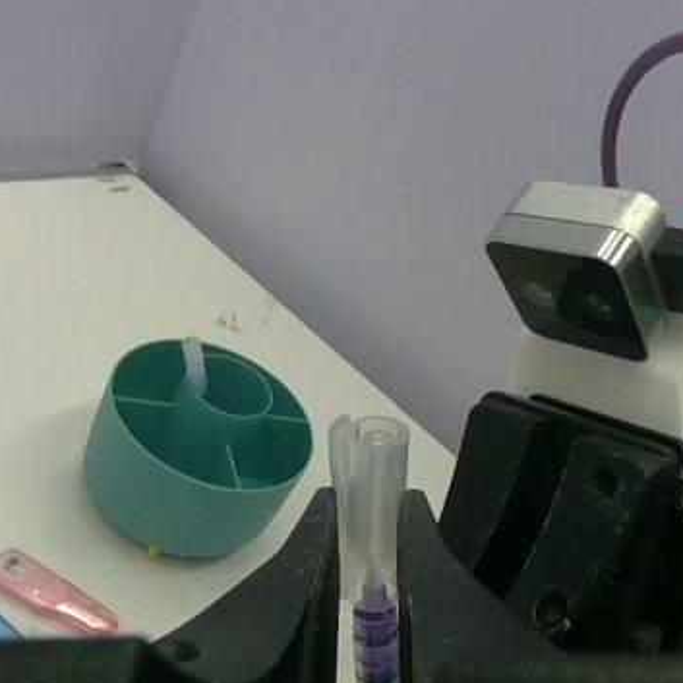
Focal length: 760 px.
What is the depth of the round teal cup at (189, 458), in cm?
52.2
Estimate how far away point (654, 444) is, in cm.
19.1
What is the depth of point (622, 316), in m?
0.19
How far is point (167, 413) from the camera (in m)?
0.51
